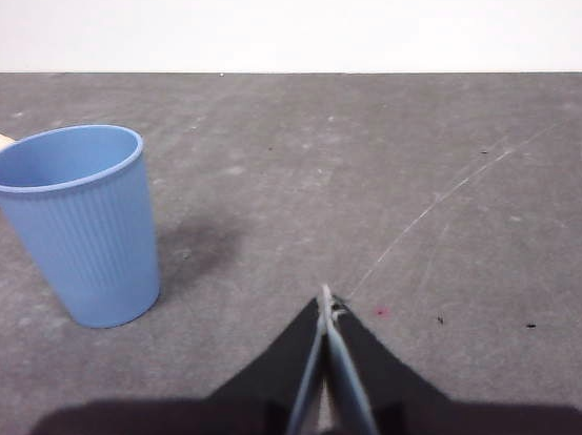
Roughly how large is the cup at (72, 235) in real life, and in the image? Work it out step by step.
True span ≈ 11.9 cm
Opposite edges: (58, 129), (84, 325)
Apparent span = √((84 − 58)² + (325 − 129)²) = 198 px
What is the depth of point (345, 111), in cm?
58.4
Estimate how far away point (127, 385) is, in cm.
25.6
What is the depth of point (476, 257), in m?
0.34
